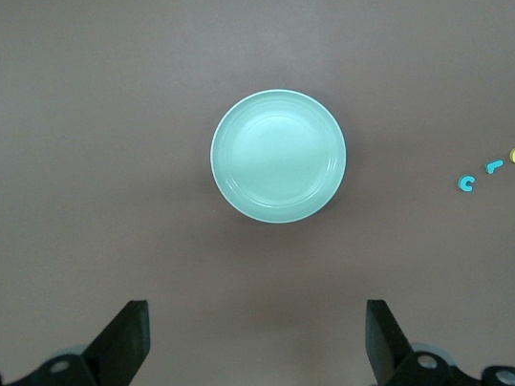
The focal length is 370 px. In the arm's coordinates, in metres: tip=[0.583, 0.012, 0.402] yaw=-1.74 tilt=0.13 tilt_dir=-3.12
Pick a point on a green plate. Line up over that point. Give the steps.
Green plate: at (279, 156)
Spot straight below the gripper: (268, 151)
Offset right in the image ~ 0.017 m
Offset up in the image ~ -0.007 m
Image right, in the arm's axes = (cos(yaw), sin(yaw)) = (cos(-1.74), sin(-1.74)) = (-0.168, -0.986)
Image up, in the arm's axes = (-sin(yaw), cos(yaw)) = (0.986, -0.168)
Move = offset right * image right + offset up * image up = 0.017 * (-0.168, -0.986) + (-0.007) * (0.986, -0.168) = (-0.010, -0.016) m
Goal = tip + move = (0.583, 0.012) + (-0.010, -0.016) = (0.573, -0.004) m
Length of the move = sqrt((-0.010)**2 + (-0.016)**2) = 0.019 m
Lined up before moving (within 0.02 m)? 0.019 < 0.02, so yes
